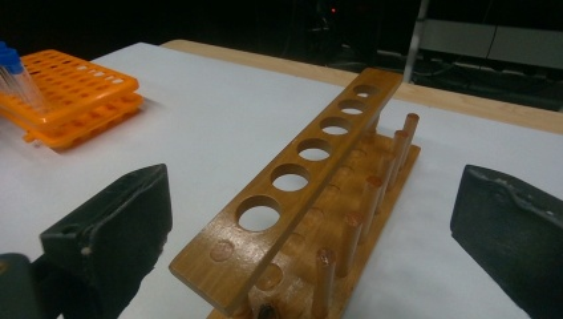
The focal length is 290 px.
Would you say pixel x=128, y=212 sits under 0.45 feet away from the camera?
A: No B: Yes
B
delta depth pixel x=487, y=79 vs pixel x=235, y=161?
A: 4.6 feet B: 3.2 feet
A
Which is at a greater distance from the camera, pixel x=333, y=29 or pixel x=92, y=141?
A: pixel x=333, y=29 B: pixel x=92, y=141
A
Report the depth value at pixel x=308, y=29.
A: 2.7 feet B: 11.0 feet C: 1.3 feet D: 5.4 feet
D
Need depth of pixel x=207, y=40 from the camera.
A: 11.6 feet B: 5.4 feet
B
Estimate the true distance between pixel x=333, y=29 and pixel x=308, y=29.
A: 1.1 feet B: 4.2 feet C: 0.6 feet D: 2.2 feet
A
